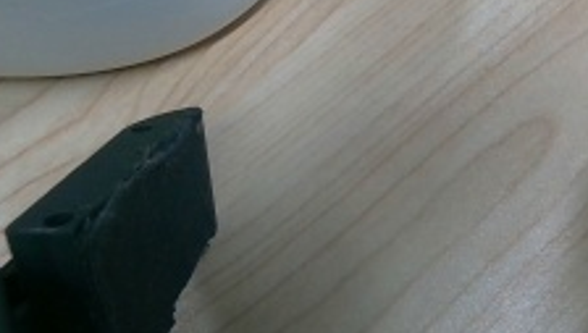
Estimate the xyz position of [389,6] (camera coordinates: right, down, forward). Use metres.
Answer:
(0.021, -0.034, 0.120)

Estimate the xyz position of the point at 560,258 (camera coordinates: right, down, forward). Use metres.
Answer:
(0.046, 0.016, 0.093)

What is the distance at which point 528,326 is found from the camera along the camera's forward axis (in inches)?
3.54

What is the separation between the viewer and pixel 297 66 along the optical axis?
0.117m

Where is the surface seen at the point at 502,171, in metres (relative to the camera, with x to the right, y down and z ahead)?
(0.039, 0.001, 0.102)

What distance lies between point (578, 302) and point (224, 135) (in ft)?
0.234

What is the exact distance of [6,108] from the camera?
122 mm

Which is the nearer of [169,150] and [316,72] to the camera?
[169,150]

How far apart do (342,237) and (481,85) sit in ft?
0.136

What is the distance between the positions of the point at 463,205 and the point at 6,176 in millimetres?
85

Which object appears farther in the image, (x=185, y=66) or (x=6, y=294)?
(x=185, y=66)

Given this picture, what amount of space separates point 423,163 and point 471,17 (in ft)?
0.118

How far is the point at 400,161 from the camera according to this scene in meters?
0.105

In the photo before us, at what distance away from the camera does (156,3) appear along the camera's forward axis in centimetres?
10.6

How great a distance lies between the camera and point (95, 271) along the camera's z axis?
2.34 inches

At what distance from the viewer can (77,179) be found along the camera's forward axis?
6.7 cm

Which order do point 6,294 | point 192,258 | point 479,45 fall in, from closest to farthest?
point 6,294 < point 192,258 < point 479,45

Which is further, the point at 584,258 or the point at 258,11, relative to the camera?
the point at 258,11

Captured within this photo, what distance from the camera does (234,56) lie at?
0.393 ft

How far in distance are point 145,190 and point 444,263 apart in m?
0.053

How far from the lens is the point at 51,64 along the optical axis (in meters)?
0.115

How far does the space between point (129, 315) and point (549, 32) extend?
0.096 meters

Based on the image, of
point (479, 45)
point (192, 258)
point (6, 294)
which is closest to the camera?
point (6, 294)
